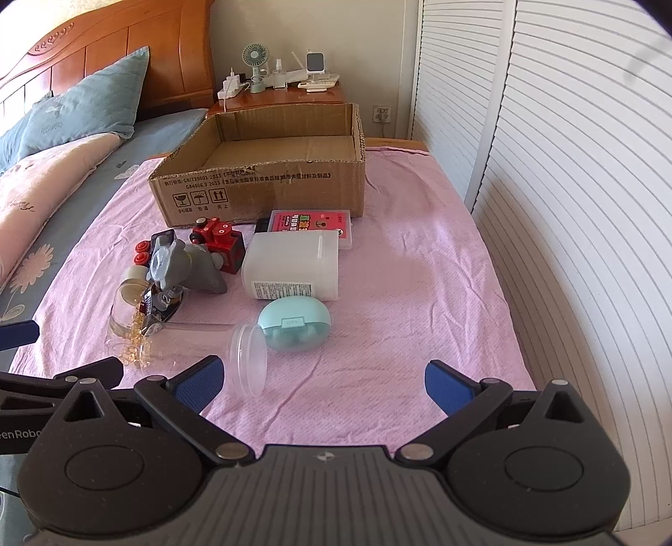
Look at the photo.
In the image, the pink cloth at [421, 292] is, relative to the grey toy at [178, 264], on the right.
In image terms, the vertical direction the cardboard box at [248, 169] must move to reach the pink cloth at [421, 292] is down.
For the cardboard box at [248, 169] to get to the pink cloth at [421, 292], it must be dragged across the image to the right.
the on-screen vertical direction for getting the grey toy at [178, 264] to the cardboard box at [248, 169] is up
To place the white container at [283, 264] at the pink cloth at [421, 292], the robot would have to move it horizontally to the right in the image.
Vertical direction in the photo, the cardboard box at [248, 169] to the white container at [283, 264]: down.
